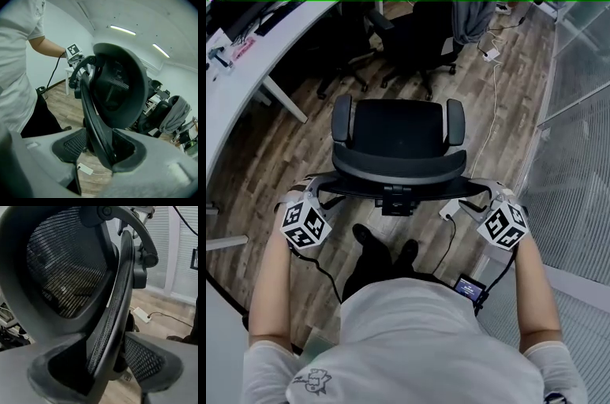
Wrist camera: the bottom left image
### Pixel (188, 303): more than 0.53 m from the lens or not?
Yes

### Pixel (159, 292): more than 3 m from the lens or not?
No

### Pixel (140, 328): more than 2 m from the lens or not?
No

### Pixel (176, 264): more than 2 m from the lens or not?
No

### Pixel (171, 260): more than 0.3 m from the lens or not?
Yes

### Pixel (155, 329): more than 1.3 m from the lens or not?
No

